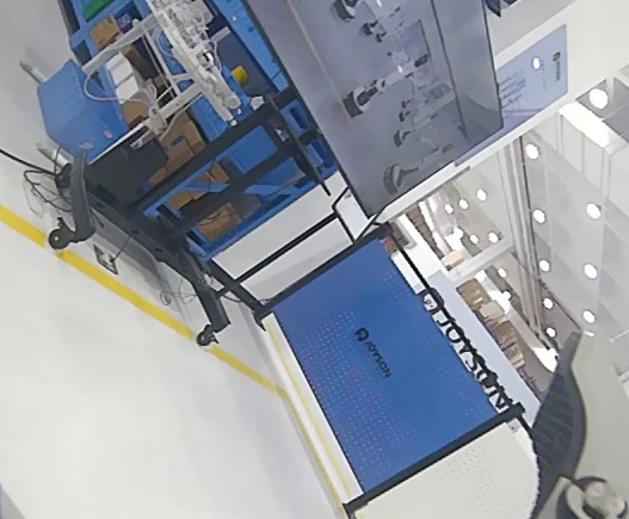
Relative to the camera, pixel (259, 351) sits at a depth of 3.478 metres.
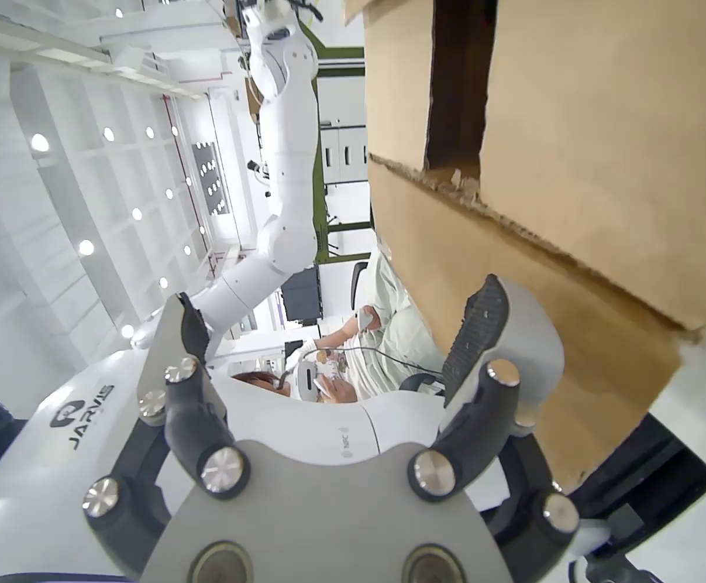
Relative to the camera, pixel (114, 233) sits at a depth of 4.733 metres.
